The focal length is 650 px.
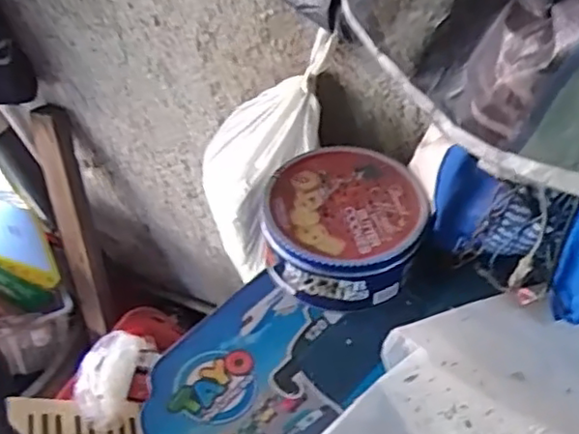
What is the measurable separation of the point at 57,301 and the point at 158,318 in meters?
0.260

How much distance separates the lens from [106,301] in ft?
6.047

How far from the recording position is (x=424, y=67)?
19.95 inches

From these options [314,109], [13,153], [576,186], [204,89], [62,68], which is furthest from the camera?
[13,153]

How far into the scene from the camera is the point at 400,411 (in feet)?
1.717

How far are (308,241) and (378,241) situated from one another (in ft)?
0.254

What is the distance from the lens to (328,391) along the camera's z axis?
68.6 cm

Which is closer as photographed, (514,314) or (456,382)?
(456,382)

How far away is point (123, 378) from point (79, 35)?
616mm

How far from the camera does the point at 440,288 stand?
0.766 meters

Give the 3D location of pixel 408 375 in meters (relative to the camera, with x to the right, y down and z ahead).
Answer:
(0.102, 0.137, 0.553)

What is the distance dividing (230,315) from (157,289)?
1.053m

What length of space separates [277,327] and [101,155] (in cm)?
76.5

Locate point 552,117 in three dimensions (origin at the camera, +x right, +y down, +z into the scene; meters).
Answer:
(0.185, -0.070, 0.448)

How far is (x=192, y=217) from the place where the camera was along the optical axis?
54.25 inches

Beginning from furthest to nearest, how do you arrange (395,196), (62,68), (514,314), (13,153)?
(13,153)
(62,68)
(395,196)
(514,314)

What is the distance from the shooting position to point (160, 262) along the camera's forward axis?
163.9 cm

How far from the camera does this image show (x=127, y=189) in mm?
1437

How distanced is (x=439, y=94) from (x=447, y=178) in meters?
0.157

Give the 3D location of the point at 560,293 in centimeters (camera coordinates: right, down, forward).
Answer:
(27.5, 7.8, 64.3)

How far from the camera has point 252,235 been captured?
2.938 feet

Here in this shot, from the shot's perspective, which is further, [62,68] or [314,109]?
[62,68]

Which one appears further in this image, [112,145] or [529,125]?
[112,145]
